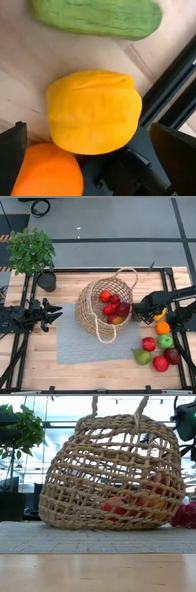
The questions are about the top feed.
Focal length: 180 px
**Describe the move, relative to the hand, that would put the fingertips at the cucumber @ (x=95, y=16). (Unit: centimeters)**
0.5 to the right, 6.8 up, 5.2 forward

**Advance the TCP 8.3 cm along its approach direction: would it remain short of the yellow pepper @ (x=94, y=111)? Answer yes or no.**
No

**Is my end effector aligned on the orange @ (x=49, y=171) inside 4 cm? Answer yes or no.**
No

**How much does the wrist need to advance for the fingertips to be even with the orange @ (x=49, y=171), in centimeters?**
3.1

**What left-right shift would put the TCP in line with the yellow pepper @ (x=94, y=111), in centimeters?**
0.4 to the right

